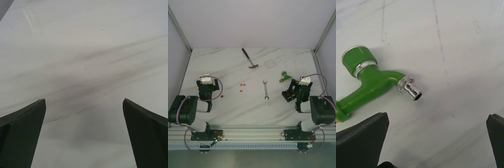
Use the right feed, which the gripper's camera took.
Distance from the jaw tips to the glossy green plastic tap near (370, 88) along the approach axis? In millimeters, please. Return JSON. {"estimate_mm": 58}
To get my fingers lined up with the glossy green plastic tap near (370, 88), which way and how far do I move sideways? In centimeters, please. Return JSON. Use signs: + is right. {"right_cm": -7.8}
